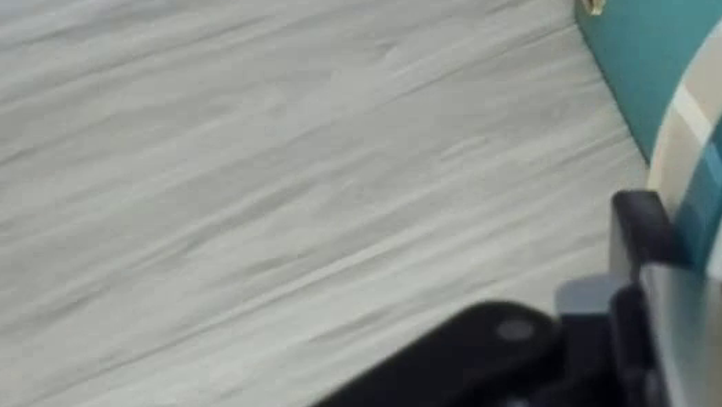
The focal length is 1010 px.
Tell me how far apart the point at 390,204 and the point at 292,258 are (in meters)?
0.144

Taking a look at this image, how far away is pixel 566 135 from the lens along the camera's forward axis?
139.6 centimetres

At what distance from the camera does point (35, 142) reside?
4.134 feet

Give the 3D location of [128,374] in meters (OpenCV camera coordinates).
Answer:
(-0.262, 0.194, 1.227)

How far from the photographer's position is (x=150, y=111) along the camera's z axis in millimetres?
1296

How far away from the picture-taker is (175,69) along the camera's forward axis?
131.7 centimetres

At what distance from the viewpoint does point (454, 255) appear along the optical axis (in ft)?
4.360

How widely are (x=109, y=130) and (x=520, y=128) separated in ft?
1.757

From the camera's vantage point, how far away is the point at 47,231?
1241 millimetres

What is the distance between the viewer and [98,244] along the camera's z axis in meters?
1.248

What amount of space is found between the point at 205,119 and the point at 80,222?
194 millimetres

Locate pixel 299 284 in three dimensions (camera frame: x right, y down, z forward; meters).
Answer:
(-0.073, 0.099, 1.284)

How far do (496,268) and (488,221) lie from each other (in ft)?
0.208

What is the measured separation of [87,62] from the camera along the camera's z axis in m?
1.296

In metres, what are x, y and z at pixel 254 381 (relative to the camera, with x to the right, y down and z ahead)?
(-0.123, 0.210, 1.254)

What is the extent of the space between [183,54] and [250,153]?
0.511 feet

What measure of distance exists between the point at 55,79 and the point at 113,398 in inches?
15.28

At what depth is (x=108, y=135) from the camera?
127.8 cm
